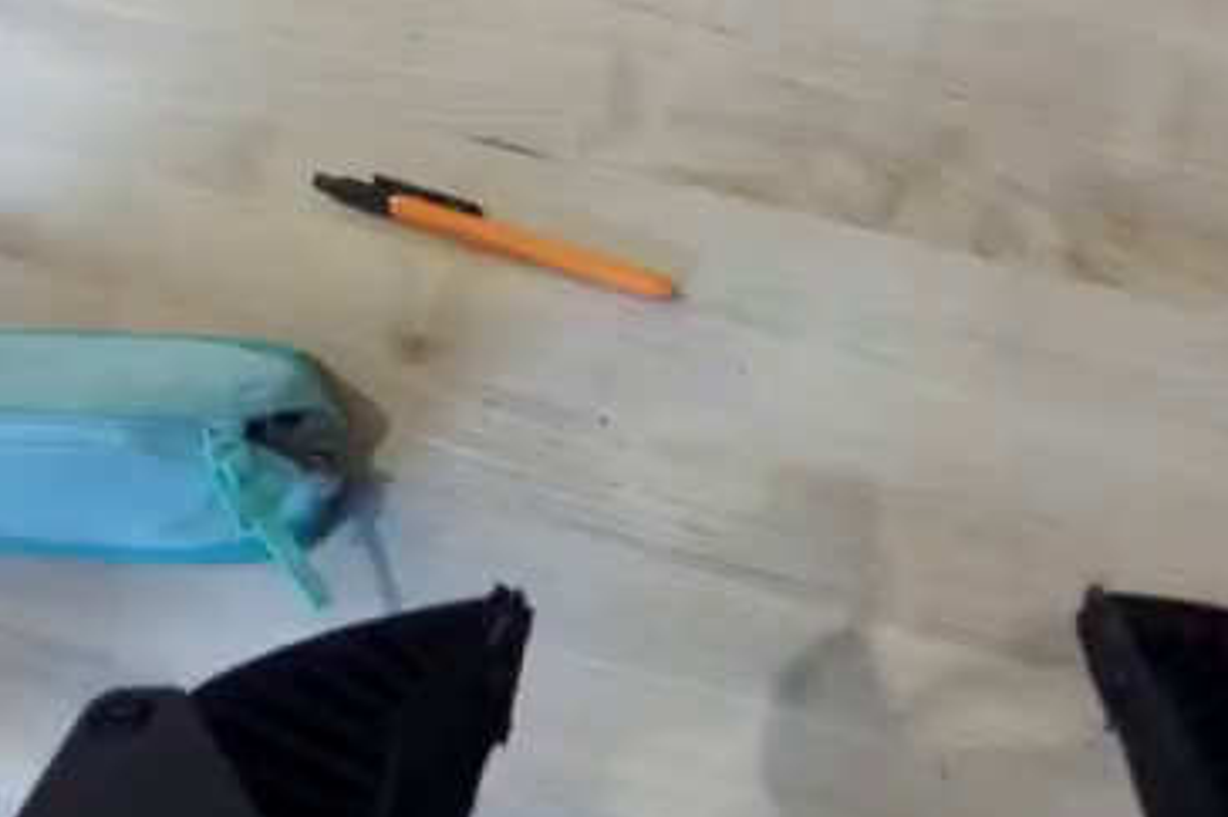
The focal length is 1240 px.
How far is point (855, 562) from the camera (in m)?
0.439
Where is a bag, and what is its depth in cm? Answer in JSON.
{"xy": [21, 447], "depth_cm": 38.3}
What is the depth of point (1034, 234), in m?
0.445
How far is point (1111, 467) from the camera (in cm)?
43.3
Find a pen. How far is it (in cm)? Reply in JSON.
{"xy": [494, 234], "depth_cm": 46.2}
